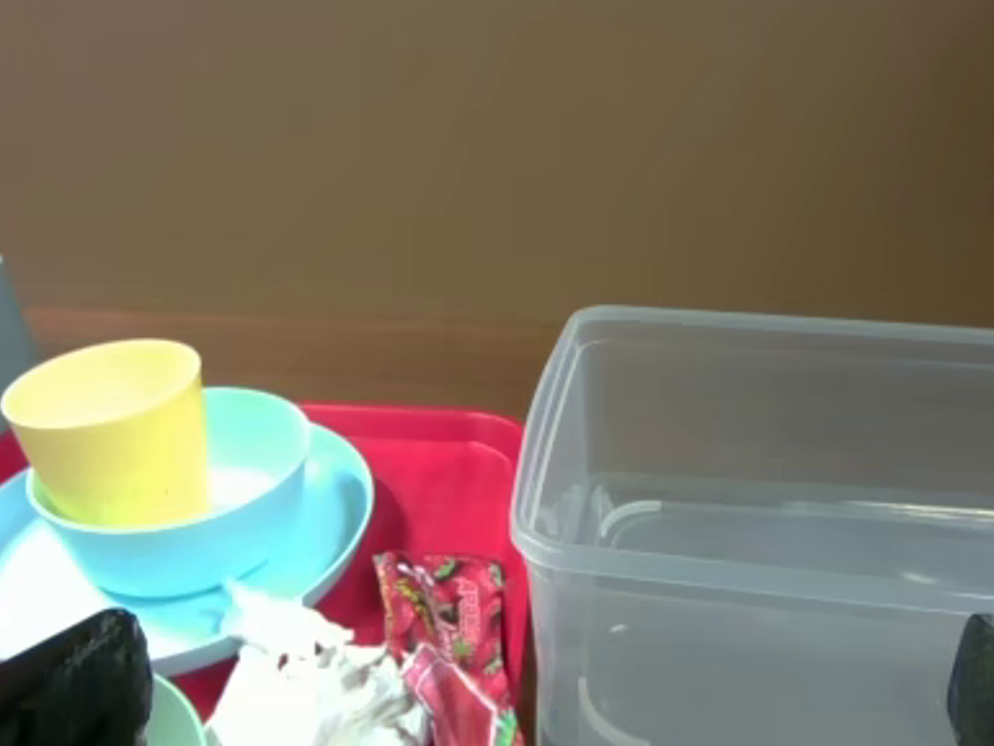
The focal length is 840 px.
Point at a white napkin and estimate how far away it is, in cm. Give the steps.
Pixel: (318, 726)
Endpoints: (220, 698), (411, 698)
Span in the image = 411 − 220 = 191 px
Actual span ≈ 6.4 cm
Depth = focal length × actual span / span in the image = 840 × 6.4 / 191 = 28.1 cm
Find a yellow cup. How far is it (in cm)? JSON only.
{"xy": [101, 409], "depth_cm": 33.1}
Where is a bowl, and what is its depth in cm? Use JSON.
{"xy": [176, 558], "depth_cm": 33.0}
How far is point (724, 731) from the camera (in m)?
0.249
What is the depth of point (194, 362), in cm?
35.4
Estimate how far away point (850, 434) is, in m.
0.383
